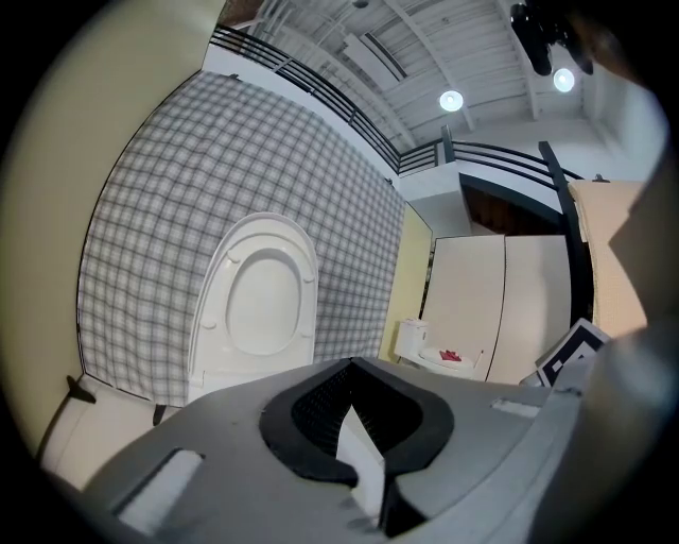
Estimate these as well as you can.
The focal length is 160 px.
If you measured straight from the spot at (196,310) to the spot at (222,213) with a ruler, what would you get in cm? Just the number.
43.6
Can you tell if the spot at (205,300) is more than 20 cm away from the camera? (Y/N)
Y
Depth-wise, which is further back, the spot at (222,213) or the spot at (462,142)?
spot at (462,142)
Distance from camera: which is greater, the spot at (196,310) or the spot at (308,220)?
spot at (308,220)
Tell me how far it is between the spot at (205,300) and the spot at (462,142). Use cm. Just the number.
368.8
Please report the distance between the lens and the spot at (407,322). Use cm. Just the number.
126.0
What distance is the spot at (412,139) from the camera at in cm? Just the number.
332.9
